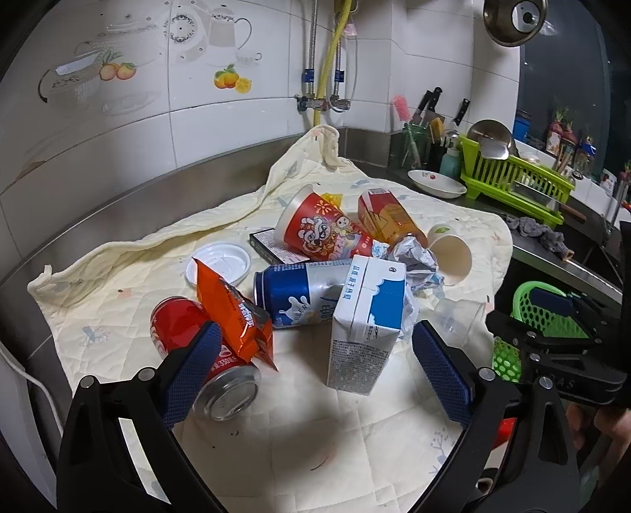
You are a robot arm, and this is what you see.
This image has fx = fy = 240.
The range from the camera to the spot at pixel (216, 316) is 17.8 centimetres.
Between the spot at pixel (463, 121) and the spot at pixel (308, 232), the one that lies farther from the camera is the spot at pixel (463, 121).
From the camera's viewpoint, the closer of the spot at pixel (336, 140) and the spot at pixel (486, 223) is the spot at pixel (486, 223).
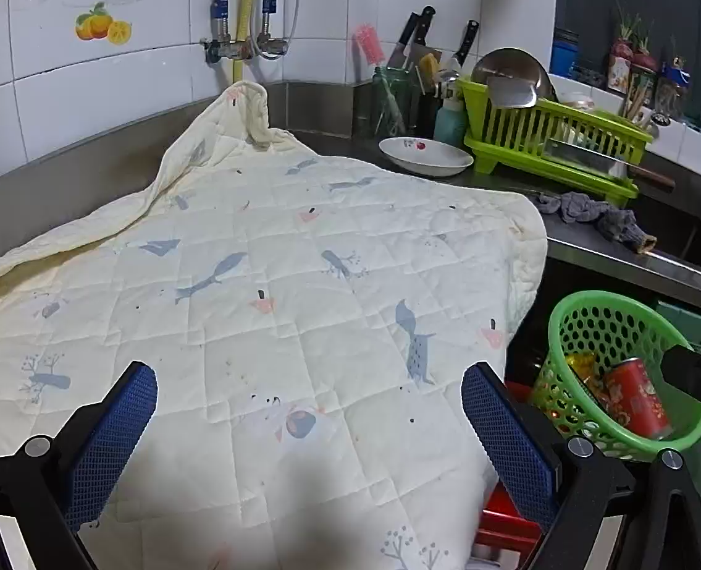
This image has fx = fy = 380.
The range from the camera to the spot at pixel (616, 331) is 47.7 centimetres.
Between the spot at pixel (373, 375) and the spot at pixel (612, 311), the one that lies farther from the camera is the spot at pixel (612, 311).
From the camera's viewpoint, the closer of the spot at pixel (44, 467) and the spot at pixel (151, 564) is the spot at pixel (44, 467).
